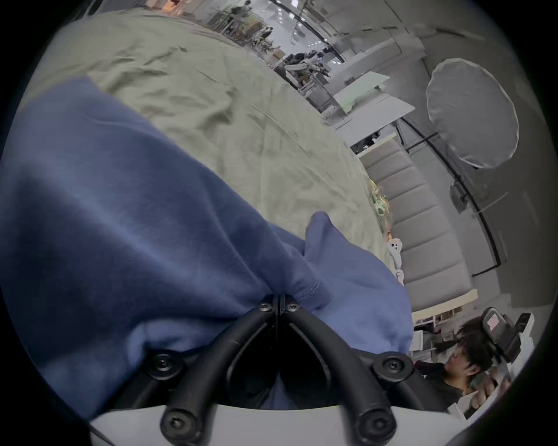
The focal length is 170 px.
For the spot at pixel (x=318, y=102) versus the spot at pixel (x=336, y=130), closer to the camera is the spot at pixel (x=336, y=130).
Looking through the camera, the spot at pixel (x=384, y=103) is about 2.17 m away.
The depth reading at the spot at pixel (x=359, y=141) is 2.36 m.
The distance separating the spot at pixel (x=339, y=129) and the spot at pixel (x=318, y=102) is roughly 2.24 m.
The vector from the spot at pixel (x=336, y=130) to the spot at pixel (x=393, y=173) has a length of 2.86 m.
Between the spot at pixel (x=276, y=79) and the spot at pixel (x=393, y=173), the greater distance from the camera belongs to the spot at pixel (x=393, y=173).
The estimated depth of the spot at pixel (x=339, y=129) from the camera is 2.99 m.
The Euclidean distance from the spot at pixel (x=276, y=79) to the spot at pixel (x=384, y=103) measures 3.21 m.
